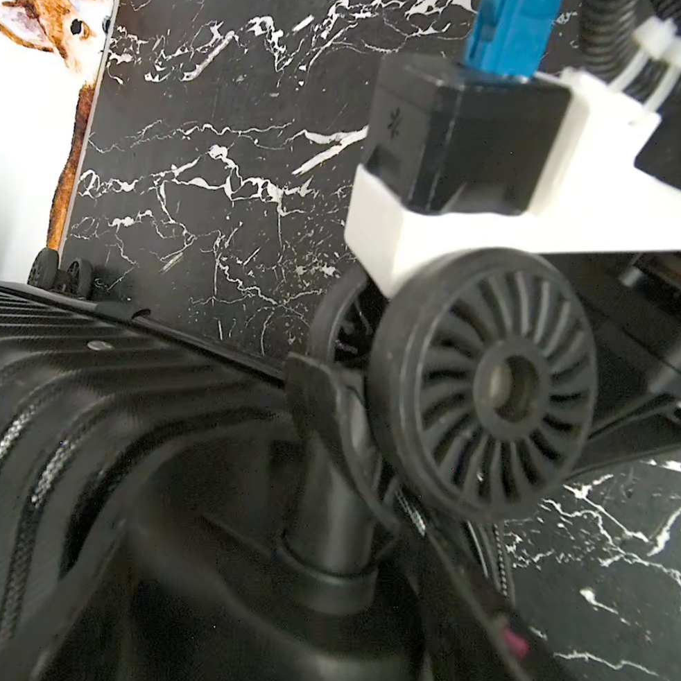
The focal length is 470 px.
> Horizontal and vertical move so the jaws point at the corner wheel at <491, 381> in cm? Return JSON. Positive means left and down.
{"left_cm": -3.7, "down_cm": -3.7}
> What's the along-axis gap between the gripper tips and the corner wheel at <491, 381> in cm? Return JSON.
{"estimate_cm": 0.5}
